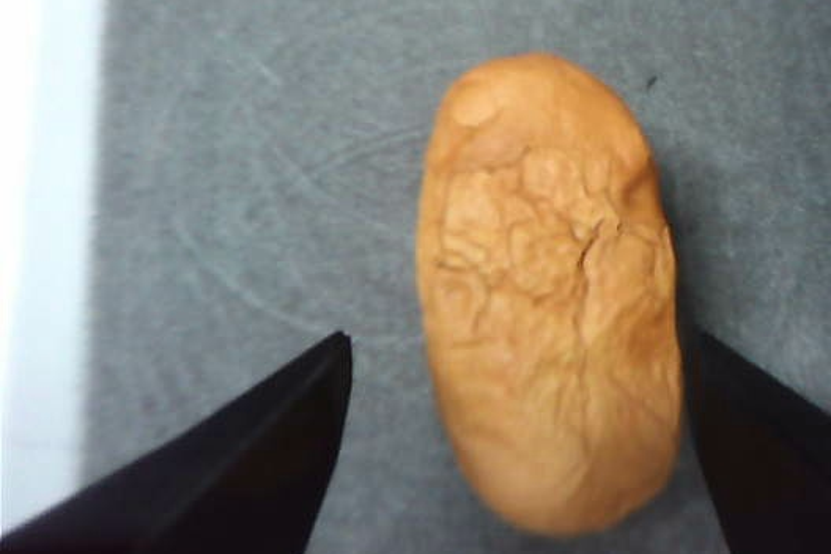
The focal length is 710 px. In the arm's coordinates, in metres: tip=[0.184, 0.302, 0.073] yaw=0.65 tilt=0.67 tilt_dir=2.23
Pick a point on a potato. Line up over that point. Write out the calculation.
Potato: pixel (553, 298)
Spot straight below the gripper: (522, 353)
Offset right in the image ≈ 0.006 m
Offset up in the image ≈ 0.009 m
Image right, in the arm's axes = (cos(yaw), sin(yaw)) = (cos(0.65), sin(0.65)) = (0.796, 0.605)
Image up, in the arm's axes = (-sin(yaw), cos(yaw)) = (-0.605, 0.796)
Move = offset right × image right + offset up × image up = 0.006 × (0.796, 0.605) + 0.009 × (-0.605, 0.796) = (-0.001, 0.011) m
Target = tip + move = (0.184, 0.302) + (-0.001, 0.011) = (0.183, 0.313) m
Distance to move = √((-0.001)² + 0.011²) = 0.011 m
Lined up before moving (within 0.02 m)? 0.011 < 0.02, so yes
